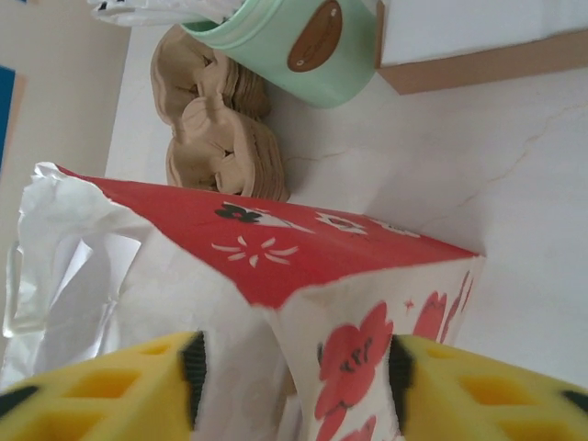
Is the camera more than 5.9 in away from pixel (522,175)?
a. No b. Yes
b
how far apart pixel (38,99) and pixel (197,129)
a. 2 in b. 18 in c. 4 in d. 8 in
b
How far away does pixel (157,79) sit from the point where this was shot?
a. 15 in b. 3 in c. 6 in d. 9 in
a
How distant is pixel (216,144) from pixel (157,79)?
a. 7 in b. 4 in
b
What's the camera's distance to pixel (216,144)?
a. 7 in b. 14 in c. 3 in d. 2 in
b
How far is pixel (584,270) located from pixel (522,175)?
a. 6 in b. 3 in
b
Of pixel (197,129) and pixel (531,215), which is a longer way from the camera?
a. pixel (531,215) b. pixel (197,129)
b
